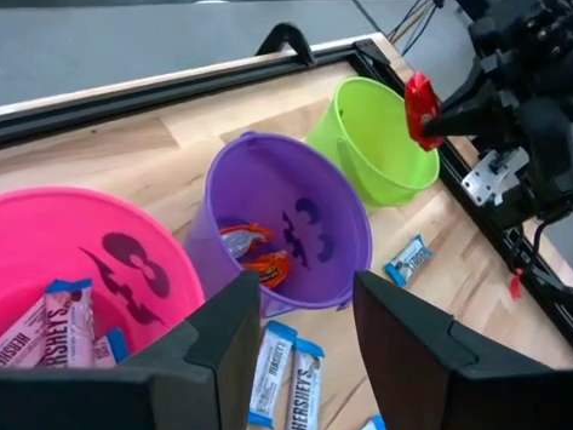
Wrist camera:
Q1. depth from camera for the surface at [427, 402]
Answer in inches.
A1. 2.6 inches.

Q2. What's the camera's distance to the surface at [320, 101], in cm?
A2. 58.6 centimeters.

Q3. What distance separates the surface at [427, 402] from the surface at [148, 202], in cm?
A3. 33.9 centimeters.

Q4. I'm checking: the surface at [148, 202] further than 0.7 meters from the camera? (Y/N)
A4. N.

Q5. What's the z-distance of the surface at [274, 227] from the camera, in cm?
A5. 40.2 centimeters.

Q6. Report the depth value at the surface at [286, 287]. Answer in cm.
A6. 38.2 centimeters.

